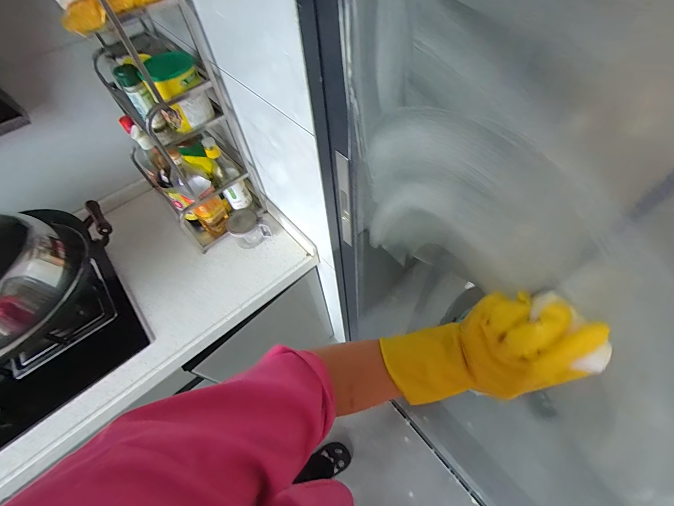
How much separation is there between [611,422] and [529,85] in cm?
35.6

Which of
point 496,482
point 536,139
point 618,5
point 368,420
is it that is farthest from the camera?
point 368,420

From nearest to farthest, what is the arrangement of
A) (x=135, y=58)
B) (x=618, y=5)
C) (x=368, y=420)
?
(x=618, y=5)
(x=135, y=58)
(x=368, y=420)

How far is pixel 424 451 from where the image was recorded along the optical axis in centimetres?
118.8

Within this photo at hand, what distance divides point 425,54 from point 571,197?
0.510ft

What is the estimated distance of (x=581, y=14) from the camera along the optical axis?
15.6 cm

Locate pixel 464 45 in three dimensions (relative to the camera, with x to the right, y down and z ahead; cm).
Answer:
(9.0, -14.6, 21.0)

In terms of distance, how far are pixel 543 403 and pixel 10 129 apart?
5.666 ft

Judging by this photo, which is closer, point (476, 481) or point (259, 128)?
point (259, 128)

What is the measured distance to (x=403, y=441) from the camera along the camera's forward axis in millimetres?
1222

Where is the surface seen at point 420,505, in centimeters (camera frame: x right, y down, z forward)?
(32.0, 96.1, 113.5)

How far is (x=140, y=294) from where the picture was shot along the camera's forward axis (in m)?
0.778

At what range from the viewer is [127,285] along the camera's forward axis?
788 mm

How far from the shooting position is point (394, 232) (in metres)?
0.440

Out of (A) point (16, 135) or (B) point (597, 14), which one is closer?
(B) point (597, 14)

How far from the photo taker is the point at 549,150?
207 millimetres

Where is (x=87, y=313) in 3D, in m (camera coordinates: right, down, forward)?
(-0.631, 0.152, 0.755)

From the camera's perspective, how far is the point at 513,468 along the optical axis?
1095 mm

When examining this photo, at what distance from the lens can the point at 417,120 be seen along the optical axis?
0.281 meters

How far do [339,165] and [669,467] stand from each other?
1.603ft

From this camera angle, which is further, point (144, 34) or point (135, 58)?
point (144, 34)

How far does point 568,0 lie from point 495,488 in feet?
4.611

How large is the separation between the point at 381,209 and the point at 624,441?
37.4cm
